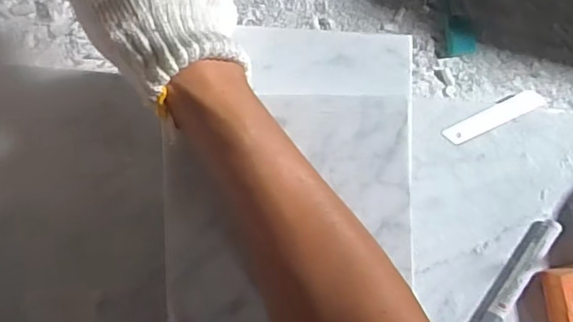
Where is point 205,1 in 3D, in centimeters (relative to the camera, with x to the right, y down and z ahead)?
(-4.5, -8.7, 29.5)

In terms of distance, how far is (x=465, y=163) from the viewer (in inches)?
19.88

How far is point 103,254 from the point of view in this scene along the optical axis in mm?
414

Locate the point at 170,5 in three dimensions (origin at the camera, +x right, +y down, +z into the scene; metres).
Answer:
(-0.060, -0.080, 0.275)

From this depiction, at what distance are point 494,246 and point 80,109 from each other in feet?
1.25

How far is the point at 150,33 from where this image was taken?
0.27 meters

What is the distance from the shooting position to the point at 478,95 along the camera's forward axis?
20.46 inches

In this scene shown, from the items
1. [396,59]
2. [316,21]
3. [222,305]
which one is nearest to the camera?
[222,305]

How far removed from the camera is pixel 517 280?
1.624 feet

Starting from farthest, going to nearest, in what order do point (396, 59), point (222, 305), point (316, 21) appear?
point (316, 21)
point (396, 59)
point (222, 305)

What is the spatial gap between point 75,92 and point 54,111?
0.02 meters

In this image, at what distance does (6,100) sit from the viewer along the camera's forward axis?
1.360 feet

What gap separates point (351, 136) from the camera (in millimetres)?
338

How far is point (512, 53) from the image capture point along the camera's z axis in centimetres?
53.1

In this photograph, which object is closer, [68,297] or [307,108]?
[307,108]

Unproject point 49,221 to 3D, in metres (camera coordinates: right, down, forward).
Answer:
(-0.189, 0.048, 0.412)

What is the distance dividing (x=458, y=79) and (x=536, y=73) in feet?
0.26

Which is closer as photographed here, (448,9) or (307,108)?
(307,108)

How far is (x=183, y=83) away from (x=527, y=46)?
1.279 ft

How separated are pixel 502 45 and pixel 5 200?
462 mm

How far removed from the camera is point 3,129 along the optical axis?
413mm

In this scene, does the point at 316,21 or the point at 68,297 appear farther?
the point at 316,21

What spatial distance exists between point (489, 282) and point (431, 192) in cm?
9.6
